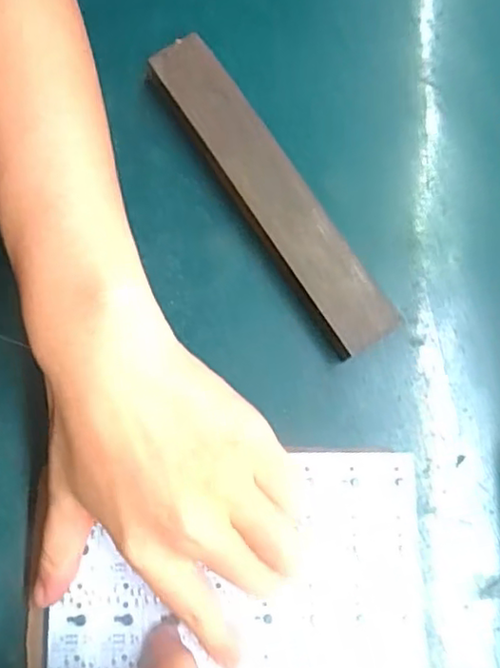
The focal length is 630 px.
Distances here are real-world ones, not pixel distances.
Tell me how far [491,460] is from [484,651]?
0.088m

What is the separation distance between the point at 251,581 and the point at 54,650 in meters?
0.106

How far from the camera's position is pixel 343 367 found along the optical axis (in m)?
0.327

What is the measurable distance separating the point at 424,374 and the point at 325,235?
3.39 inches

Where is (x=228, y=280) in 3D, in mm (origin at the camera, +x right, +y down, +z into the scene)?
(-12, -28, 330)

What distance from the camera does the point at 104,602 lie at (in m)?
0.285

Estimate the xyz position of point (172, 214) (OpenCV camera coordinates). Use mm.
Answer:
(-43, -65, 344)

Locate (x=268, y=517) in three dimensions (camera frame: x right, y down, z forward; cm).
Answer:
(0.6, 6.6, 23.1)

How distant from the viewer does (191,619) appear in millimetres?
260

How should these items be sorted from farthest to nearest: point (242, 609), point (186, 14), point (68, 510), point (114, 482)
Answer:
point (186, 14) → point (242, 609) → point (68, 510) → point (114, 482)

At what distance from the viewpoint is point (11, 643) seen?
0.283 m

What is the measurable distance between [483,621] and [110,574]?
176 millimetres

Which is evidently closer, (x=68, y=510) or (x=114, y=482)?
(x=114, y=482)

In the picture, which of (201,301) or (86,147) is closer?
(86,147)

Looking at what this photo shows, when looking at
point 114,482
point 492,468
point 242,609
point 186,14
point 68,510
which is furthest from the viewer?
point 186,14

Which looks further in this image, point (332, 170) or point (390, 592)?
point (332, 170)

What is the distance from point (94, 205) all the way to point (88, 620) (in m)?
0.185

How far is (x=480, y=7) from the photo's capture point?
0.373 metres

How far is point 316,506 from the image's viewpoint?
0.300 meters

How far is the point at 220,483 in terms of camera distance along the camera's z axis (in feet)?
0.751

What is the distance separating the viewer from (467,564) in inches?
12.27

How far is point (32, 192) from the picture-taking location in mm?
234
